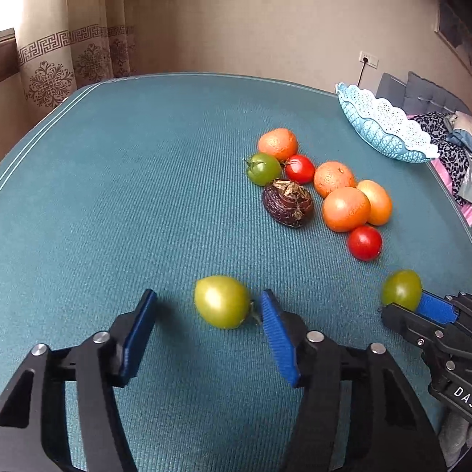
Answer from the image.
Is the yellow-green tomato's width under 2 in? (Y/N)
Y
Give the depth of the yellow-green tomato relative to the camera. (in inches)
approximately 4.1 in
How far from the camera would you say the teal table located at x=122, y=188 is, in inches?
approximately 6.9 in
